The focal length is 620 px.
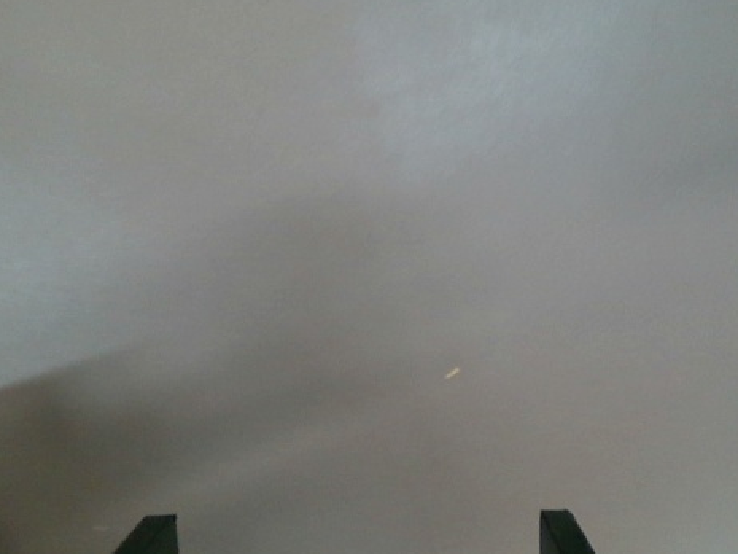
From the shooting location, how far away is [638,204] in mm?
435

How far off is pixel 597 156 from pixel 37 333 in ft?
1.418

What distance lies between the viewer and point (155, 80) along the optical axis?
1.417 ft

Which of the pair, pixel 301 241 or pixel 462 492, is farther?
pixel 462 492

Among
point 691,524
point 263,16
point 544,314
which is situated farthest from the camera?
point 691,524

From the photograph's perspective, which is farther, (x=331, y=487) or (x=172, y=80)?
(x=331, y=487)

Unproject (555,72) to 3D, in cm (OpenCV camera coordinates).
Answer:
(12.8, -14.0, 42.0)

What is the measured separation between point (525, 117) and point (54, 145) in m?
0.329

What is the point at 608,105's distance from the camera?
1.386ft

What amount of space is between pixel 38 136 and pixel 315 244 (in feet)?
0.675

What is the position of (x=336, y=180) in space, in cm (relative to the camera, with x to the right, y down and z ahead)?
(-2.3, -6.8, 44.1)

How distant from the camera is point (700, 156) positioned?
426 millimetres

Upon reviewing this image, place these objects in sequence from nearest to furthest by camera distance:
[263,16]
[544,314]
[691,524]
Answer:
[263,16], [544,314], [691,524]

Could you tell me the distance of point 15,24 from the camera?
0.428m

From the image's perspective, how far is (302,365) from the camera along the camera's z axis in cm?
47.0

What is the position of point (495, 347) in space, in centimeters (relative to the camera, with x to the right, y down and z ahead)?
(9.6, 5.4, 46.1)

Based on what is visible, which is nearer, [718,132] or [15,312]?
[718,132]

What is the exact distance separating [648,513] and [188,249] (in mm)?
420

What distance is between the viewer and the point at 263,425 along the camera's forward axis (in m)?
0.481

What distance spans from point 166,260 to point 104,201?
5.9 centimetres

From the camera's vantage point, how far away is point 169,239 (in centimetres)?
45.4

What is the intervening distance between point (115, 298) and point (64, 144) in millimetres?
114

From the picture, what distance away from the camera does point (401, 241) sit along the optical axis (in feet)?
1.469
